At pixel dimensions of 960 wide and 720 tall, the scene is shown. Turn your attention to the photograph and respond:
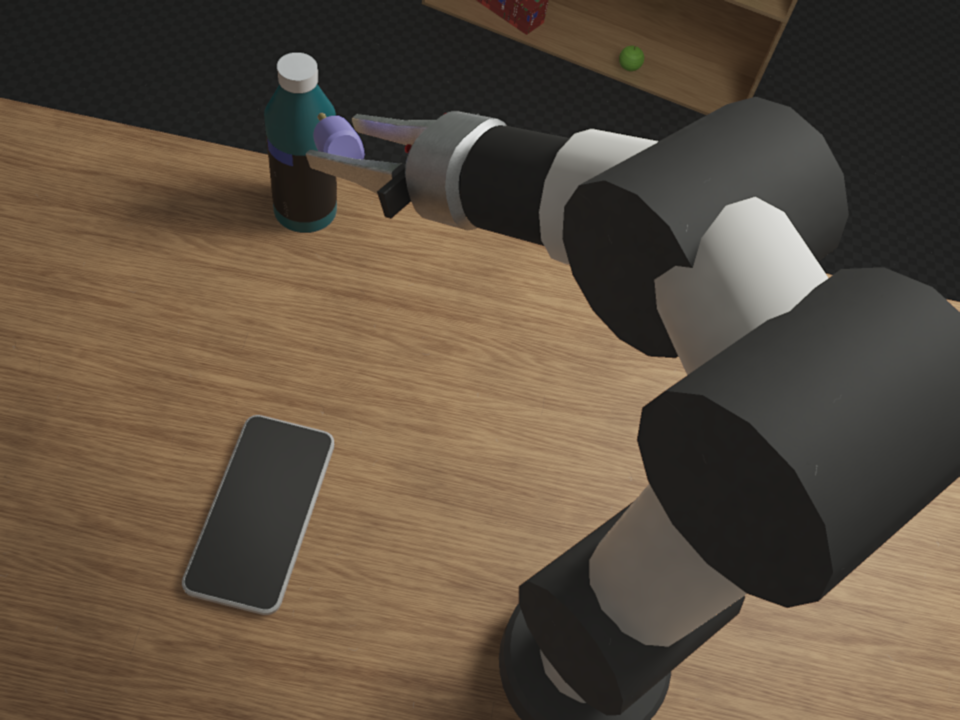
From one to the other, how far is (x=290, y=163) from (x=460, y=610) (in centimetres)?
38.1

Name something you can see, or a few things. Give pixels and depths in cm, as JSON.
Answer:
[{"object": "phone", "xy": [259, 516], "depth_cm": 73.6}, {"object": "plug", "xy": [337, 137], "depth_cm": 58.3}]

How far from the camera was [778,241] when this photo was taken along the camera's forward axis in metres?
0.405

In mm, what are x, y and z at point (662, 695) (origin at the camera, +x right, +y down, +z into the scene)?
(124, 229, 676)

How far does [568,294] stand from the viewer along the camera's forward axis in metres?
0.885

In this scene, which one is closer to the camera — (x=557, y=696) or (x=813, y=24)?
(x=557, y=696)

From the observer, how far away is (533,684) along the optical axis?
0.668 meters

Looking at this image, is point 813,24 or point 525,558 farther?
point 813,24

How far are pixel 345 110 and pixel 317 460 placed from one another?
5.230ft

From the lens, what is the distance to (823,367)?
33.4 cm

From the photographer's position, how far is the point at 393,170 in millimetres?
543

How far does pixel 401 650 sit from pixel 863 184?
76.02 inches

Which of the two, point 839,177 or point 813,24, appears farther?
point 813,24

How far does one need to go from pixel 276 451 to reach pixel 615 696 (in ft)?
1.115

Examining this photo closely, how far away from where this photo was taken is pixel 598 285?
47.7 cm

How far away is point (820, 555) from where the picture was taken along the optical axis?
0.324m

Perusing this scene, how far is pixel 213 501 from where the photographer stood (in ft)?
2.427

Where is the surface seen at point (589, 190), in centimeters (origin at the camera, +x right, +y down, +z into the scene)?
(4.9, -7.6, 44.4)
